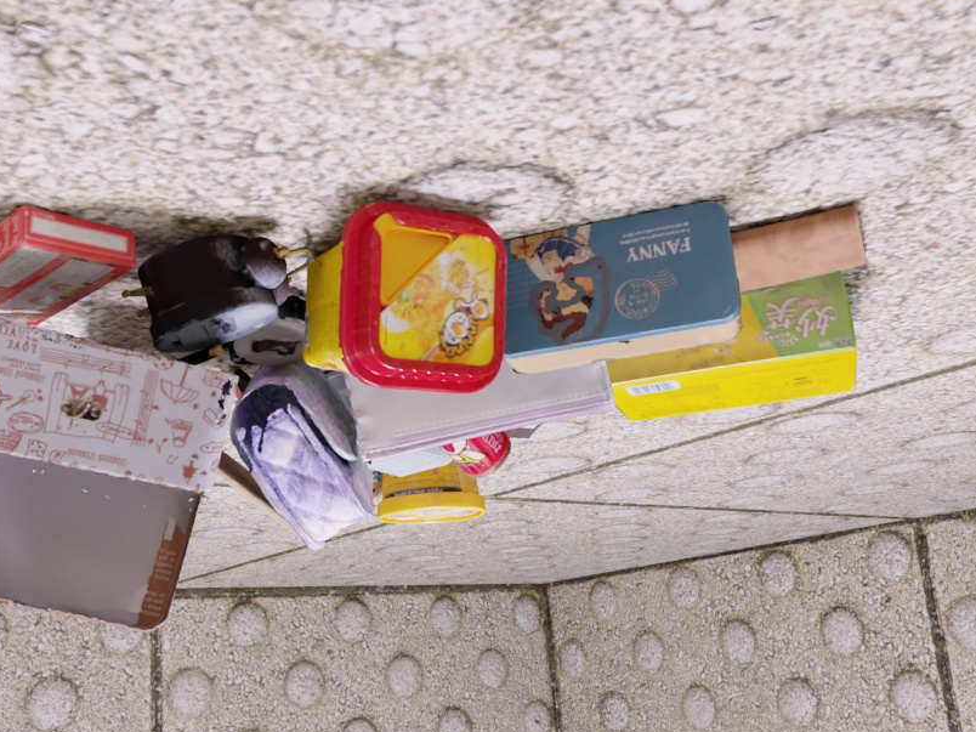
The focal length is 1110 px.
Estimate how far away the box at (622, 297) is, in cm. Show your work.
Edge pixels: (505, 306), (736, 268)
Physical size: about 16.0 cm
Size in the image = sqrt((736 - 505)^2 + (306 - 268)^2) = 234 px
Distance = focal length * physical size / size in the image = 1110 * 16.0 / 234 = 75.9 cm
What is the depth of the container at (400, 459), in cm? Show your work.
Edge pixels: (323, 373), (447, 464)
Physical size: about 14.6 cm
Size in the image = sqrt((447 - 323)^2 + (464 - 373)^2) = 154 px
Distance = focal length * physical size / size in the image = 1110 * 14.6 / 154 = 105.2 cm
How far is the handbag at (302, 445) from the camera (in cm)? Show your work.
Edge pixels: (258, 369), (348, 529)
Physical size: about 14.7 cm
Size in the image = sqrt((348 - 258)^2 + (529 - 369)^2) = 184 px
Distance = focal length * physical size / size in the image = 1110 * 14.7 / 184 = 88.7 cm
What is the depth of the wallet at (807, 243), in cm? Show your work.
Edge pixels: (734, 262), (862, 234)
Physical size: about 9.6 cm
Size in the image = sqrt((862 - 734)^2 + (262 - 234)^2) = 131 px
Distance = focal length * physical size / size in the image = 1110 * 9.6 / 131 = 81.3 cm
